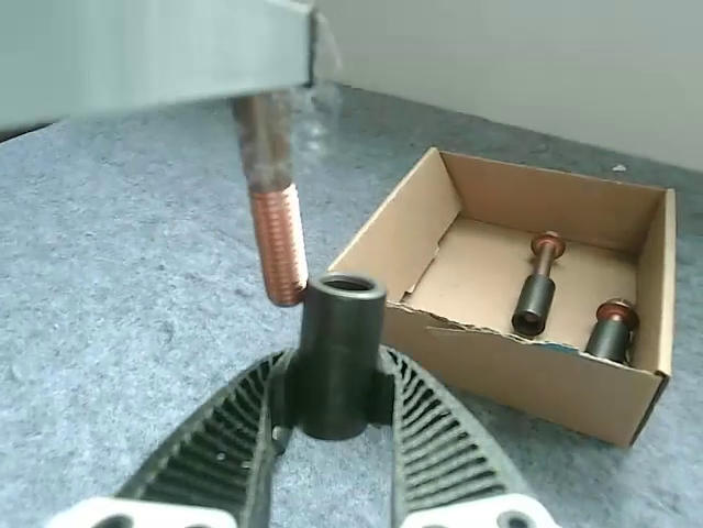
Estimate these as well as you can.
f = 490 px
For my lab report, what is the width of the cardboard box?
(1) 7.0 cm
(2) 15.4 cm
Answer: (2) 15.4 cm
